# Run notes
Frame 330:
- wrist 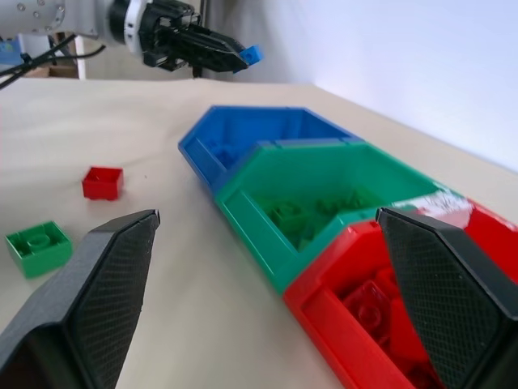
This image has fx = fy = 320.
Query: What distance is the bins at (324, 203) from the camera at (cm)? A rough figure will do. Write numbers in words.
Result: thirty-four centimetres
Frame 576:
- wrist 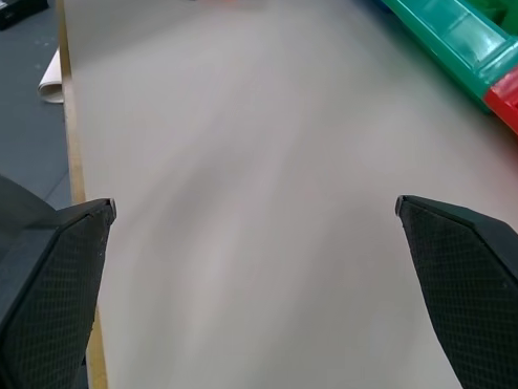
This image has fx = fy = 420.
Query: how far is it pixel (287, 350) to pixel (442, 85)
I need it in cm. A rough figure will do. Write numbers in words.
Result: eighteen centimetres
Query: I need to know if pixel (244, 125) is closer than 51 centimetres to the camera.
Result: yes
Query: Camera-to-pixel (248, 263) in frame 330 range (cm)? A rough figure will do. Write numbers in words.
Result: twenty-seven centimetres
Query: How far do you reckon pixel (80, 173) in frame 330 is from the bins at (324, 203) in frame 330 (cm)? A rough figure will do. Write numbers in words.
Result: twenty-six centimetres
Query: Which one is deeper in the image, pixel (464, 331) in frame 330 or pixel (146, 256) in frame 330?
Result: pixel (146, 256) in frame 330
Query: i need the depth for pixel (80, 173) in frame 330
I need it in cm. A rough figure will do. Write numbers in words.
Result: thirty-four centimetres
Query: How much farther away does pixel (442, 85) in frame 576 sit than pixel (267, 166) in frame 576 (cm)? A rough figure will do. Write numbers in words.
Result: five centimetres
